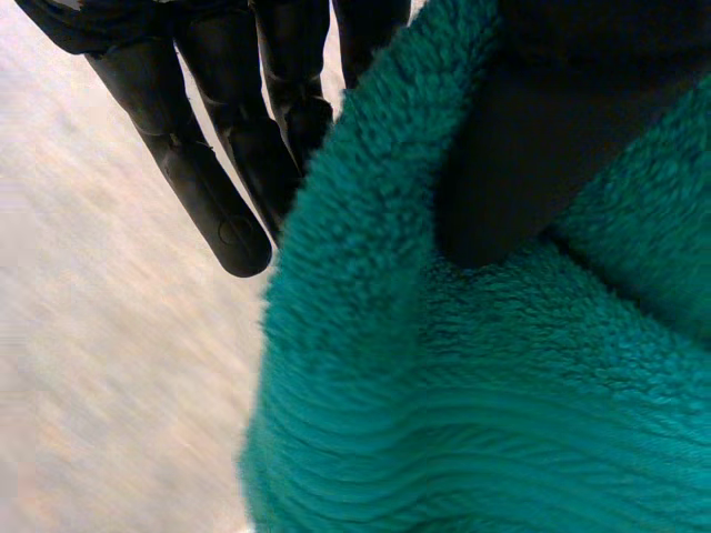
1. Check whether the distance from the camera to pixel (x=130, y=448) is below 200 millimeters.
nope
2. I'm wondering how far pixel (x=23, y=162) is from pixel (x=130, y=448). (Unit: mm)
312 millimeters
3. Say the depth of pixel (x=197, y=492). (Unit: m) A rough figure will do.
0.48 meters
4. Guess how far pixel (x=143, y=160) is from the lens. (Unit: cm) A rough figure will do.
48 centimeters
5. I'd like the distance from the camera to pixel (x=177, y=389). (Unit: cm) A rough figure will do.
48 centimeters
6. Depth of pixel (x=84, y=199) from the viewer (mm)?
451 millimeters
